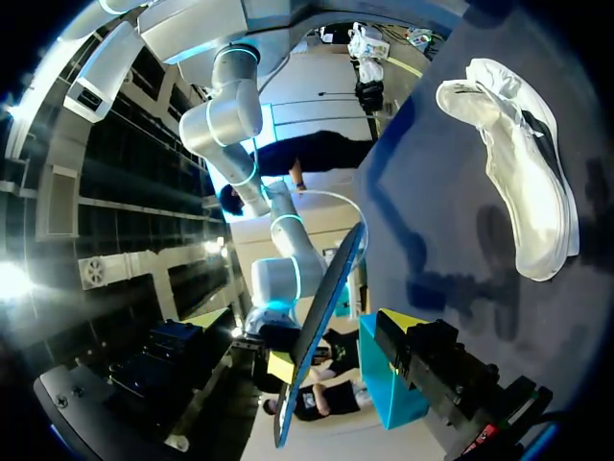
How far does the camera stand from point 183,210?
13.789 feet

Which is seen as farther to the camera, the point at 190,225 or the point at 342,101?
the point at 190,225

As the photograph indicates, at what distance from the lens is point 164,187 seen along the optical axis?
361.1 cm

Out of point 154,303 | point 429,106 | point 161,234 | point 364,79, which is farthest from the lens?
point 161,234

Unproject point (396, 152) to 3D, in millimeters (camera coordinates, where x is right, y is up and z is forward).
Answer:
(278, 252, 536)

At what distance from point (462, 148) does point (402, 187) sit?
28.6 cm

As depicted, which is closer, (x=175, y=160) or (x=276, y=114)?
(x=276, y=114)

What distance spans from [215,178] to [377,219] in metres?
1.470

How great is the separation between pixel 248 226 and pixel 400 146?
205.5 centimetres

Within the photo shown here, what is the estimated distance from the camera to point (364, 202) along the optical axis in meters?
0.951

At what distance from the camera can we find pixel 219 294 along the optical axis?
513.7cm

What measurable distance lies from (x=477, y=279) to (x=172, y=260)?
472.2 centimetres

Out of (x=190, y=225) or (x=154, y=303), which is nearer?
(x=154, y=303)

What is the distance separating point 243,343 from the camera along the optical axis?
23.5 centimetres

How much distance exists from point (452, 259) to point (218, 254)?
5.808m

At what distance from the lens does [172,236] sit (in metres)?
3.805

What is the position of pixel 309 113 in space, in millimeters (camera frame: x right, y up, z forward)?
(49, 1446, 2110)

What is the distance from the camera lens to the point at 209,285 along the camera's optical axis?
4.833 m

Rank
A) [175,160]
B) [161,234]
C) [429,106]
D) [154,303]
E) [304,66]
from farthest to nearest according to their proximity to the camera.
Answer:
[175,160] > [161,234] > [154,303] > [304,66] > [429,106]

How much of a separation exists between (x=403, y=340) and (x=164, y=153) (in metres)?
5.156

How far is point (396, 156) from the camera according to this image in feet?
1.781

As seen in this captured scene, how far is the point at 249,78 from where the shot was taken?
1.193 ft

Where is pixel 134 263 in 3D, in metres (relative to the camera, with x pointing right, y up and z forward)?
(-3.123, -0.518, 2.718)
